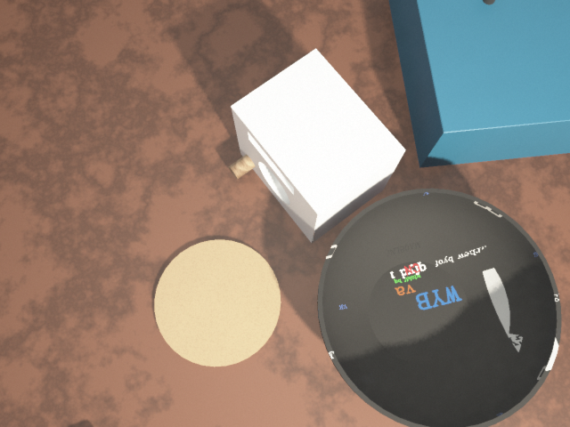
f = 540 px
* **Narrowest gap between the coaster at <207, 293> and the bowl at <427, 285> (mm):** 39
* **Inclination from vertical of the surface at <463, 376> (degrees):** 53
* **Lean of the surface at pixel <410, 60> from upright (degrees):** 0
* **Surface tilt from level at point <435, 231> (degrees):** 40
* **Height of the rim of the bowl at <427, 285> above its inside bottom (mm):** 53
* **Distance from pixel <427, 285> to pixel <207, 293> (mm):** 163
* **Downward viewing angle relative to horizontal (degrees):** 74
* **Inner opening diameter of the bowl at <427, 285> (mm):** 149
